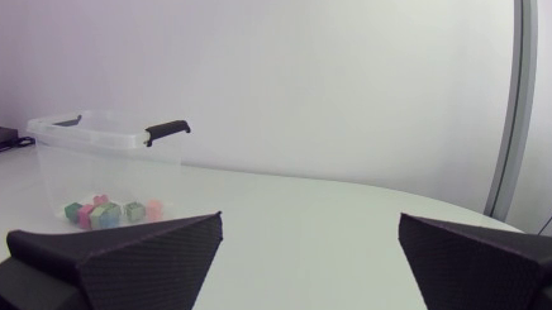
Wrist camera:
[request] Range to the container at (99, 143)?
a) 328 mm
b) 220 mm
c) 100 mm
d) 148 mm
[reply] a) 328 mm
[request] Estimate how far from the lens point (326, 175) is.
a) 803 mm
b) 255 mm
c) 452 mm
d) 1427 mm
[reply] a) 803 mm
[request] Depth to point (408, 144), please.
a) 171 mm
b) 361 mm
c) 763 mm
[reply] c) 763 mm
